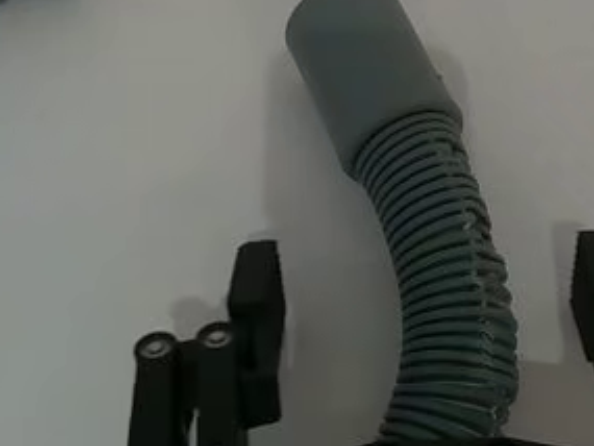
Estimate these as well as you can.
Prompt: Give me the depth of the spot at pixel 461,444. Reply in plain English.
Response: Relative to the camera, the spot at pixel 461,444 sits at a depth of 0.118 metres.

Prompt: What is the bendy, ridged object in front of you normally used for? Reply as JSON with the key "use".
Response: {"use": "carrying air or water"}

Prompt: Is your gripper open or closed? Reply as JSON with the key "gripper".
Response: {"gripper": "open"}

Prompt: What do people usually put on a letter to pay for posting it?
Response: A postage stamp

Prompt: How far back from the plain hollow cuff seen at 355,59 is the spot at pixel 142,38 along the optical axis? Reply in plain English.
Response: From the viewpoint, the spot at pixel 142,38 is farther than the plain hollow cuff seen at 355,59 by approximately 0.035 metres.

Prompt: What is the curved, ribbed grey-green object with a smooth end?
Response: A flexible corrugated hose

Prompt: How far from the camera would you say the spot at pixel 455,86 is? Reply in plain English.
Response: The distance from the camera to the spot at pixel 455,86 is 0.186 metres.

